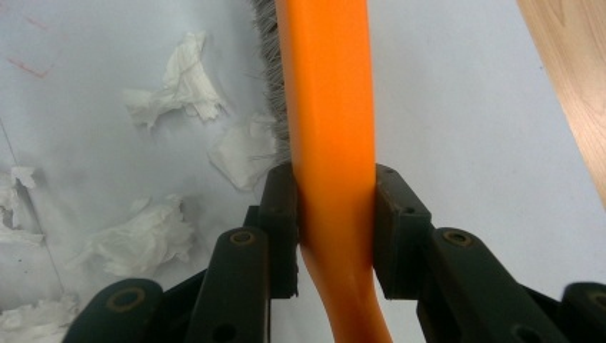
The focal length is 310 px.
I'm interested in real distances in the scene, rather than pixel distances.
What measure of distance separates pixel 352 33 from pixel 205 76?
10.1 cm

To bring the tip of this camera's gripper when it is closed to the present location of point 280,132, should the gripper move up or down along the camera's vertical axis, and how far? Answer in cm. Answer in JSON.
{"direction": "up", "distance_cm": 2.7}

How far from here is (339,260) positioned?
8.9 centimetres

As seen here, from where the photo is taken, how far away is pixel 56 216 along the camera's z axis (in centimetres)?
15.0

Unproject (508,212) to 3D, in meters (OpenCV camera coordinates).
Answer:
(0.122, 0.024, 0.183)

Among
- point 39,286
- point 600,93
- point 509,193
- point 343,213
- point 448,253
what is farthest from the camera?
point 600,93

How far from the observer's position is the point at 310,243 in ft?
0.300

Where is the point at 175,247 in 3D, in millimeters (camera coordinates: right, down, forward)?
(-59, 36, 144)

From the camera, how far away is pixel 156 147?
6.26 inches

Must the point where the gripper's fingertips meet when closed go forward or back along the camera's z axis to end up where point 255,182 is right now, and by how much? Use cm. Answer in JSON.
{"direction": "forward", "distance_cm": 5.1}

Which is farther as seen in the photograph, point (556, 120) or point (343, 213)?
point (556, 120)

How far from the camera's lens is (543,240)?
7.29 inches

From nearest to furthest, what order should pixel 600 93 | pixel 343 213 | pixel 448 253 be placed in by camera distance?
pixel 448 253
pixel 343 213
pixel 600 93

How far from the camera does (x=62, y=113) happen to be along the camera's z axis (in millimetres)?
154

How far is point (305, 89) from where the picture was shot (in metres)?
0.081

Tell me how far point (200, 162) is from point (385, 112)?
0.105 meters

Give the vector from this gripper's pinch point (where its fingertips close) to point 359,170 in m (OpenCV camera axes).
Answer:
(0.007, -0.007, -0.027)

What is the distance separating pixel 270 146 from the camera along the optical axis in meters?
0.165

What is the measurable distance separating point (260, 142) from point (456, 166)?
4.49 inches

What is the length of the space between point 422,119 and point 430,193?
0.043 meters

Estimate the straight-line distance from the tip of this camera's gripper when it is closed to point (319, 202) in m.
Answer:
0.026

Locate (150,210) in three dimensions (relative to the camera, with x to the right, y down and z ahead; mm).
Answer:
(-71, 19, 146)

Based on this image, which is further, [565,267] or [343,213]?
[565,267]

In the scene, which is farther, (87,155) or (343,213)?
(87,155)

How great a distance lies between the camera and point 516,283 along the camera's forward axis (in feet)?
0.186

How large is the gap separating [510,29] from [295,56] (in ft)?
0.603

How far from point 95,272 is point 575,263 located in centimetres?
26.9
